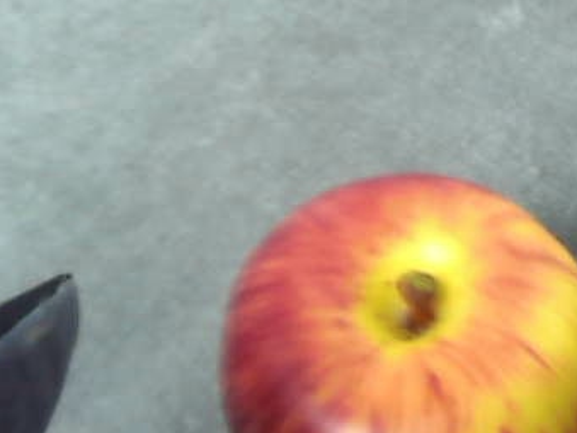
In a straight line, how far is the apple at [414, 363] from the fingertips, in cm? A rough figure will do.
2 cm away.
